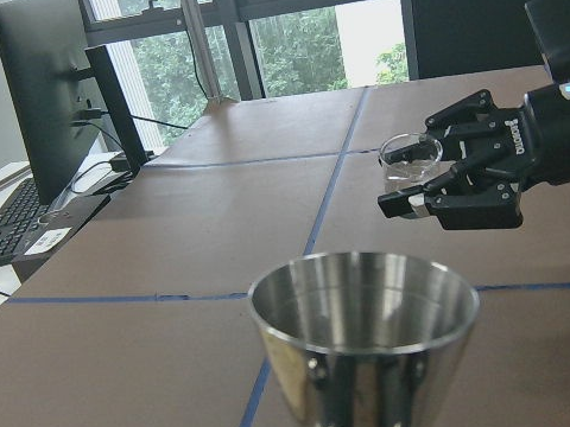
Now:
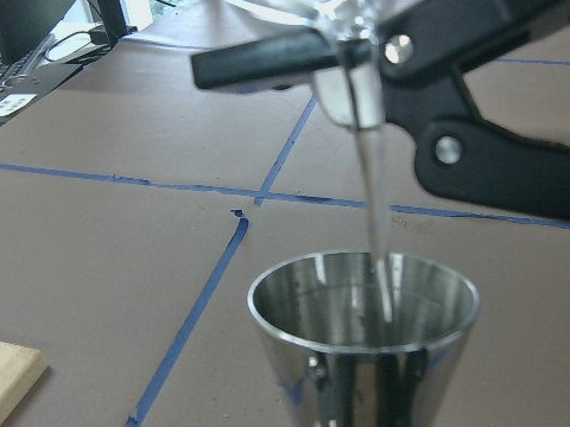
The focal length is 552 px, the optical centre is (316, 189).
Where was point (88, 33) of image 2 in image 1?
[109, 163]
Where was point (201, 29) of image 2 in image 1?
[213, 146]
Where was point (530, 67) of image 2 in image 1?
hidden
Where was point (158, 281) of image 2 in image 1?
[210, 389]
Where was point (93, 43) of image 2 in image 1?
[114, 171]
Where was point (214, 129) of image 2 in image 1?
[239, 239]
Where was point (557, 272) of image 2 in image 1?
out of view
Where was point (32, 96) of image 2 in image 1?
[67, 230]
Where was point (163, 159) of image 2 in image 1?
[197, 273]
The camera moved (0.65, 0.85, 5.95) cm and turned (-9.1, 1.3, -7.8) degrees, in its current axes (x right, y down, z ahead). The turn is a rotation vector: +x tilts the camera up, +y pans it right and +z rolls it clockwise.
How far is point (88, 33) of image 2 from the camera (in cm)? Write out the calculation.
Match in image 1: (109, 163)
Lens distortion: small
Without the rotation = (109, 163) rotated by (9.1, -1.3, 7.8) degrees = (101, 43)
Parallax in x = 101 - 88 = 13 px
Pixels from centre = 101 - 316 = -215 px
Depth = (focal length × move right - pixels from centre × move ahead) / parallax = (552 × 0.65 - (-215) × 5.95) / 13 = (358.8 - (-1279.25)) / 13 = 1638.05 / 13 = 126.0 cm
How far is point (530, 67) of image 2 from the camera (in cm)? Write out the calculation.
Match in image 1: hidden, so can't triangulate
Estimated depth ≈ 82.2 cm
